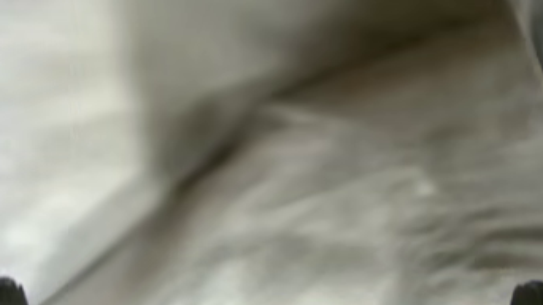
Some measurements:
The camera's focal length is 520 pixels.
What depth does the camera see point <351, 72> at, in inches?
5.4 inches.
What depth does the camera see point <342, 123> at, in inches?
5.6 inches.
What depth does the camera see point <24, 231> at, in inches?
7.6 inches.
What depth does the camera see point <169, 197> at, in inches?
6.8 inches.
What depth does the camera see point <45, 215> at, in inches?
7.4 inches.
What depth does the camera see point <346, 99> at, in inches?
5.5 inches.
